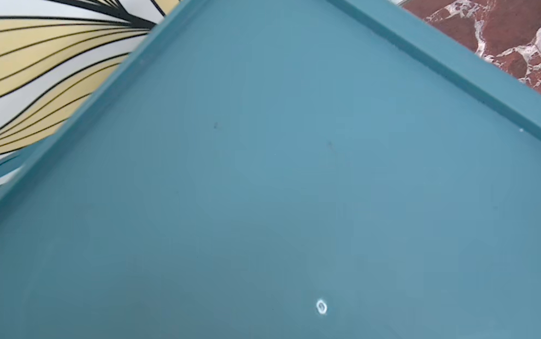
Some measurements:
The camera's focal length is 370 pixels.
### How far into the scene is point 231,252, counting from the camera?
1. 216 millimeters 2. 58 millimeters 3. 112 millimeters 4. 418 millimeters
3. 112 millimeters

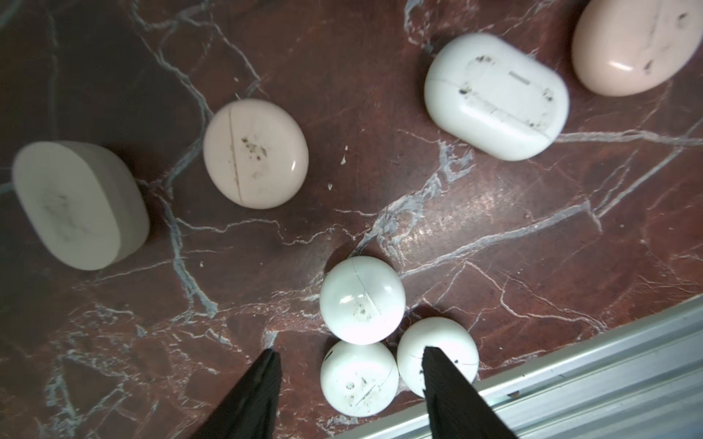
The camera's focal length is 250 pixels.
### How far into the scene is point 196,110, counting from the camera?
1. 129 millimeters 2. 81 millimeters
1. 129 millimeters

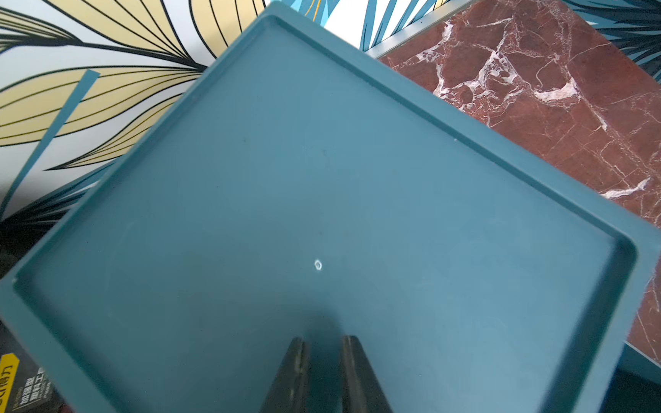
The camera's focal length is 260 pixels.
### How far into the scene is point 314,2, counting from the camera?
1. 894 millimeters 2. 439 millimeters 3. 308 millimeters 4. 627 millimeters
3. 308 millimeters

